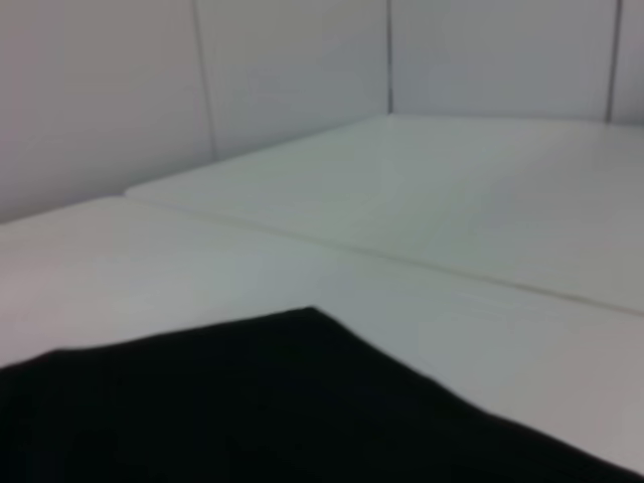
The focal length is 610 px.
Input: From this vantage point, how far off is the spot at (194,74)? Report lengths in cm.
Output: The depth is 86.3 centimeters.
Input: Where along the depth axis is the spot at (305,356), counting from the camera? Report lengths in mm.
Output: Looks like 358 millimeters.
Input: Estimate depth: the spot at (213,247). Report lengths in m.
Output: 0.553 meters.
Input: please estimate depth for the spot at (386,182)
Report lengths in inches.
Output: Roughly 28.2 inches from the viewpoint.
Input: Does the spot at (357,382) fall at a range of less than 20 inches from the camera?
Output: Yes
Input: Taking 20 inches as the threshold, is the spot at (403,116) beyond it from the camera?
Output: Yes
